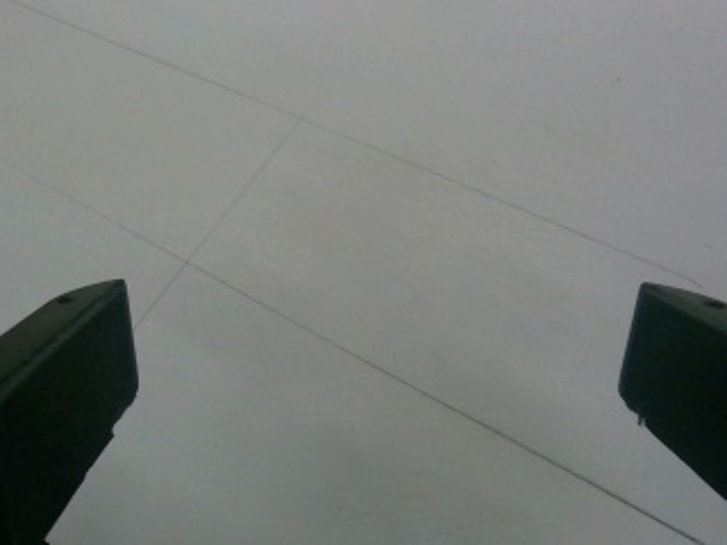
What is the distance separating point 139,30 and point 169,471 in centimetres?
24.2

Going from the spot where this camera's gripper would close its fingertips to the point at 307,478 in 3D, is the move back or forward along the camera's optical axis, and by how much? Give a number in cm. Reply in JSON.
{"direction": "forward", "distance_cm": 5.9}

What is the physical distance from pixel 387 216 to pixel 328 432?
9.5 cm

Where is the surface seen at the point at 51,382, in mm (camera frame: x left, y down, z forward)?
(42, 15, 63)

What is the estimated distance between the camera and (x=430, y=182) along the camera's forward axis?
0.744 ft

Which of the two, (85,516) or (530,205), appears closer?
(85,516)

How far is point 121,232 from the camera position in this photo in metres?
0.215

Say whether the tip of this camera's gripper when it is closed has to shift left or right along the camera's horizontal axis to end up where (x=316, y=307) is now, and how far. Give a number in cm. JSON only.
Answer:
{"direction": "left", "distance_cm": 2.0}

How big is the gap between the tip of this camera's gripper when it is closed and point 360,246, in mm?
101

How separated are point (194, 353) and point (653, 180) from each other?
212 millimetres

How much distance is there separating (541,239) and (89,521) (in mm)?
204

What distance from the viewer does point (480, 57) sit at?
26.2 cm

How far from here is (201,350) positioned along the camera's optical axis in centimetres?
19.2

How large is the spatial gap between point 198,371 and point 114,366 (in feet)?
0.370

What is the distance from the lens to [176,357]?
0.190 meters

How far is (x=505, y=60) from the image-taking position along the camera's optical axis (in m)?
0.261

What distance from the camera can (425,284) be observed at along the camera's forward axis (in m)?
0.204

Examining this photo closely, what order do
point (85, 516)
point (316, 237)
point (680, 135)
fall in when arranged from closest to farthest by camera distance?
1. point (85, 516)
2. point (316, 237)
3. point (680, 135)

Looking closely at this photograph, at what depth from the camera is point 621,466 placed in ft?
0.571

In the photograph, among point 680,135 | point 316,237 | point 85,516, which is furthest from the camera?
point 680,135

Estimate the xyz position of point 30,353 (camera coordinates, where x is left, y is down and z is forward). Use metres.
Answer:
(0.044, 0.011, 0.062)

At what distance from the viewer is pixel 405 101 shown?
24.9 cm

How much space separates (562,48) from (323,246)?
16.9cm

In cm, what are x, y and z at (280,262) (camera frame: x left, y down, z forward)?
(3.6, -0.4, 20.9)

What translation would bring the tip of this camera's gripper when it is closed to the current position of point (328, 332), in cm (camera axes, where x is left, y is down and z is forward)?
(1.5, 1.5, 8.3)

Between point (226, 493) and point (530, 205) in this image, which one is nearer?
point (226, 493)

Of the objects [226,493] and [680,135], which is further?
[680,135]
